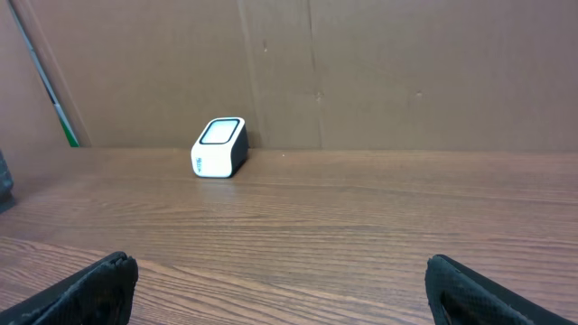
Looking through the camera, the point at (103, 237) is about 45.3 cm away.
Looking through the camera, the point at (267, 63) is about 61.3 cm away.
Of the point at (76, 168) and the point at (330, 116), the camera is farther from the point at (76, 168).
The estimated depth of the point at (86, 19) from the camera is 73.4 cm.
